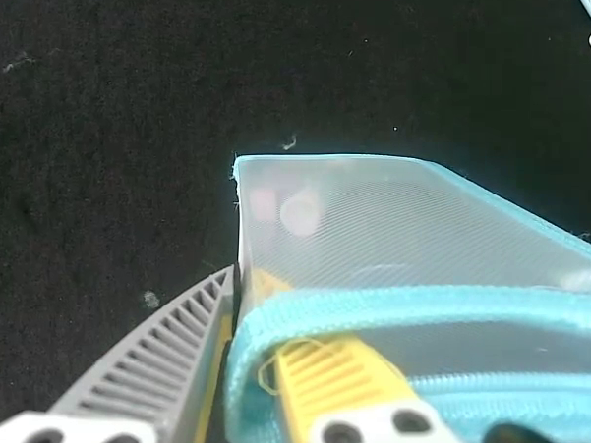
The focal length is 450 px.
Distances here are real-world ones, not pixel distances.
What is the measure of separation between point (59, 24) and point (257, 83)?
0.135 metres

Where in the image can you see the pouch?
(393, 230)

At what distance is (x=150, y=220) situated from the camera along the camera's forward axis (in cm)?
27.5

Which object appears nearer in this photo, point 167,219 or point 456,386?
point 456,386

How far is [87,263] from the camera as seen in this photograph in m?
0.271

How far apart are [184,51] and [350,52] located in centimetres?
10.8

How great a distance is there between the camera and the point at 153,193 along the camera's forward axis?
0.276m

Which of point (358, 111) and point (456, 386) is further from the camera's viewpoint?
point (358, 111)

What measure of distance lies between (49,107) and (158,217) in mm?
100

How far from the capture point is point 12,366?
0.265m

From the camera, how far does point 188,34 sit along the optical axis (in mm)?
288

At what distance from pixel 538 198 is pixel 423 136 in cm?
8.1

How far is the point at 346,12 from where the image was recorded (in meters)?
0.295

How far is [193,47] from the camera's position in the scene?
287mm

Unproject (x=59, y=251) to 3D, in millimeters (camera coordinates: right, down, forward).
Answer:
(-144, 19, 271)

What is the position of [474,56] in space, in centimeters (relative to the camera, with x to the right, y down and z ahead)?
(11.7, -10.8, 29.6)

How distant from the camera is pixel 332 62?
0.957 feet
